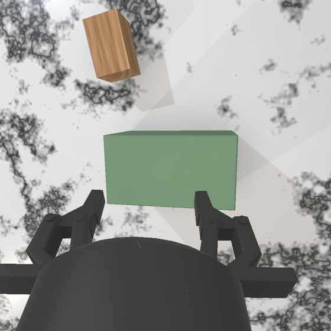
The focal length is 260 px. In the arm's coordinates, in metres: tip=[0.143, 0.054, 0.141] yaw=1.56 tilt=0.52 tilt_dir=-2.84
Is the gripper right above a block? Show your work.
Block: at (170, 168)
Going straight down, the gripper lands at: (164, 177)
Offset right in the picture ≈ 0.005 m
Offset up in the picture ≈ 0.008 m
Picture right, in the arm's axes = (cos(yaw), sin(yaw)) = (cos(1.56), sin(1.56)) = (0.011, 1.000)
Picture up, in the arm's axes = (-sin(yaw), cos(yaw)) = (-1.000, 0.011)
Move = offset right × picture right + offset up × picture up = 0.005 × (0.011, 1.000) + 0.008 × (-1.000, 0.011) = (-0.008, 0.005) m
New position = tip + move = (0.143, 0.054) + (-0.008, 0.005) = (0.135, 0.059) m
Length of the move = √((-0.008)² + 0.005²) = 0.009 m
Lined up (within 0.02 m)? 0.009 < 0.02, so yes
